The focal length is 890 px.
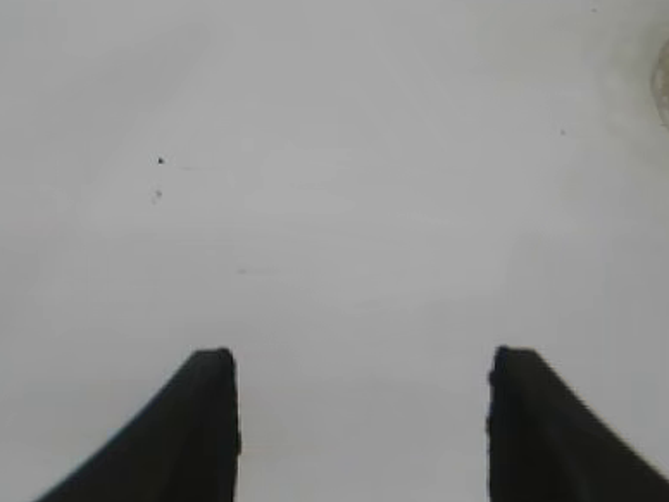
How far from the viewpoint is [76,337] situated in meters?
0.359

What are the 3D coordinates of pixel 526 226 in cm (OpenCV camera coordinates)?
(8.4, -1.1, 38.8)

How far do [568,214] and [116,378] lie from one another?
7.98 inches

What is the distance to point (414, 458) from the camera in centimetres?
33.1

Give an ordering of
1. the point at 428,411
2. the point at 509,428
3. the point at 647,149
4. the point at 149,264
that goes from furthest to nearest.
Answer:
1. the point at 647,149
2. the point at 149,264
3. the point at 428,411
4. the point at 509,428

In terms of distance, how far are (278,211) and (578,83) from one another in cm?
16.6

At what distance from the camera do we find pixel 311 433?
1.104 ft

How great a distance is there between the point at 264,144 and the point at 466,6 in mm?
141

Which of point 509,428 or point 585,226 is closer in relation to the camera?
point 509,428

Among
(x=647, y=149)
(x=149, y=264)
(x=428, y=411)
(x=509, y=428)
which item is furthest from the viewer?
(x=647, y=149)

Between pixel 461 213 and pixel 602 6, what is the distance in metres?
0.164

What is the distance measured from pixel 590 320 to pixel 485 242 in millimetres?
55

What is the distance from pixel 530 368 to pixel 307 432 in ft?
0.759

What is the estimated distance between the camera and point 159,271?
0.375m

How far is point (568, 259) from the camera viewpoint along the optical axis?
1.243 feet

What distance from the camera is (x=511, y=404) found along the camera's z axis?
4.26 inches

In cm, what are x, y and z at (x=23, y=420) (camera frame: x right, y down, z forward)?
(-11.5, 6.2, 33.9)

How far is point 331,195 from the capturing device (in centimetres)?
39.8

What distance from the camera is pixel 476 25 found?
0.460m

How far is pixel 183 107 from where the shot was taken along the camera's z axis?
0.426 m

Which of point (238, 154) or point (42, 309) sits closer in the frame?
point (42, 309)

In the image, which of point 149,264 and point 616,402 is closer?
point 616,402

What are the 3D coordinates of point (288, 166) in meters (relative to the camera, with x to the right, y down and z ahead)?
(-0.021, -0.039, 0.406)
